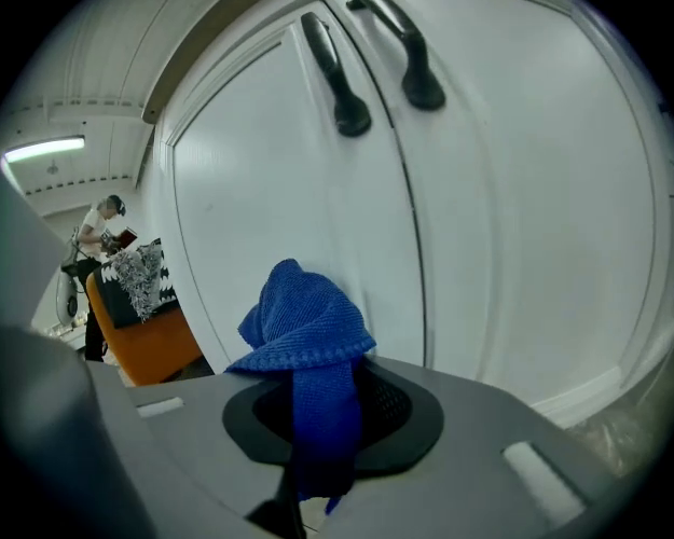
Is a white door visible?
yes
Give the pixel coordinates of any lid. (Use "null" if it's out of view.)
null
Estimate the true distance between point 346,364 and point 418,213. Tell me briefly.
The real-world distance between point 346,364 and point 418,213 is approximately 7.8 centimeters.
